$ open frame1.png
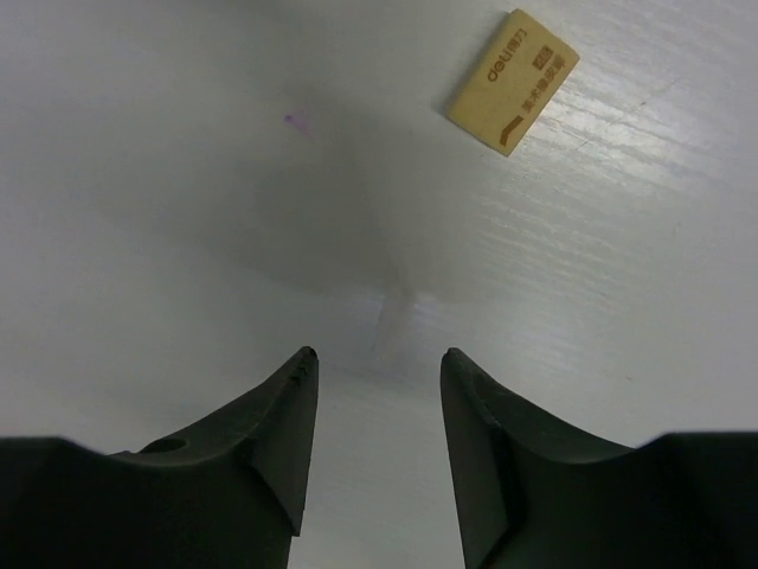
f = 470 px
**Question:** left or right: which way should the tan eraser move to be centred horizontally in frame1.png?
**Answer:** Left.

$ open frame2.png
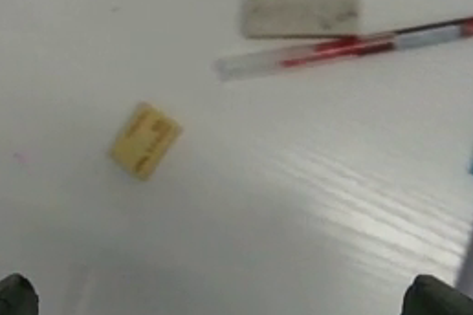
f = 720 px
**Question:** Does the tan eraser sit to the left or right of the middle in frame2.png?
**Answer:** Left.

